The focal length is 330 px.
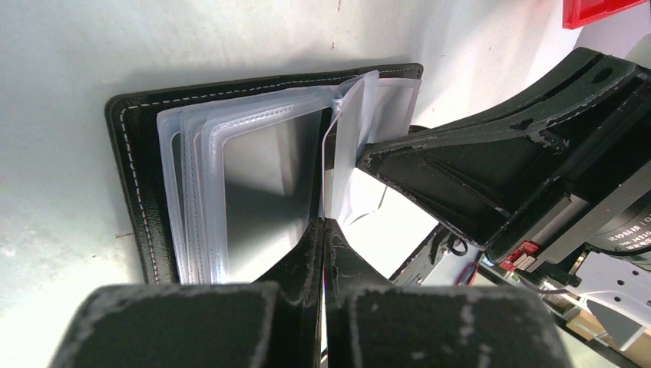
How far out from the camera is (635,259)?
0.164 metres

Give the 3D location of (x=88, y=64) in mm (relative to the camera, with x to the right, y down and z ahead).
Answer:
(-59, -30, 80)

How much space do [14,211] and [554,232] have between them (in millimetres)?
199

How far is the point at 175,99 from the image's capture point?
3.81 inches

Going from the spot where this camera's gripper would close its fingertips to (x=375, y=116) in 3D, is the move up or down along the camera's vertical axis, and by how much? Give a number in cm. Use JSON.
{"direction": "up", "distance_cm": 5.4}

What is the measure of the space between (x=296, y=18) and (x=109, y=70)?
0.063 metres

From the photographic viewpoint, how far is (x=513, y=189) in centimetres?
16.3

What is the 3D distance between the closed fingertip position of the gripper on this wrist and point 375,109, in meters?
0.068

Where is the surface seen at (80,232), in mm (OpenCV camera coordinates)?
(-75, 14, 100)

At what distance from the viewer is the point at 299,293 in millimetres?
71

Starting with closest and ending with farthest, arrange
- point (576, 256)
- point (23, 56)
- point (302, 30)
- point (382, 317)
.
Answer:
point (382, 317) → point (23, 56) → point (302, 30) → point (576, 256)

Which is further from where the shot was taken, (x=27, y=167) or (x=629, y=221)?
(x=629, y=221)

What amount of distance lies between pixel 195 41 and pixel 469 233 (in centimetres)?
15.3

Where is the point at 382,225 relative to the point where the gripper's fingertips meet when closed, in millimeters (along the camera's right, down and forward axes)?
(49, 16, 132)

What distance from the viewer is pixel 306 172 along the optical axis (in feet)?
0.531

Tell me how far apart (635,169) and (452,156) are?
6.9cm

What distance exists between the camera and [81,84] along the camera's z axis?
3.21 inches

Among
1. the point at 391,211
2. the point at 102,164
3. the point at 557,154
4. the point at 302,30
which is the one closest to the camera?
the point at 102,164

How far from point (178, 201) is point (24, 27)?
0.057 metres

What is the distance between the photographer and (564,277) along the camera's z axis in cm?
38.6

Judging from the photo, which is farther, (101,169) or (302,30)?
(302,30)

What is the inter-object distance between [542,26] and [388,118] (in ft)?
0.840

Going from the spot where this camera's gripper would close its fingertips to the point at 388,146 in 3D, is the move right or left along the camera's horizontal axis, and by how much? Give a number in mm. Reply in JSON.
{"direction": "right", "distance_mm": 34}

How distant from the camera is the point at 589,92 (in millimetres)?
132

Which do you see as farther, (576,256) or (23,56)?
(576,256)

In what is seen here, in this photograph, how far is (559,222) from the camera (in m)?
0.149

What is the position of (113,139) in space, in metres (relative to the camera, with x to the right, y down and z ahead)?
(-0.059, -0.013, 0.091)
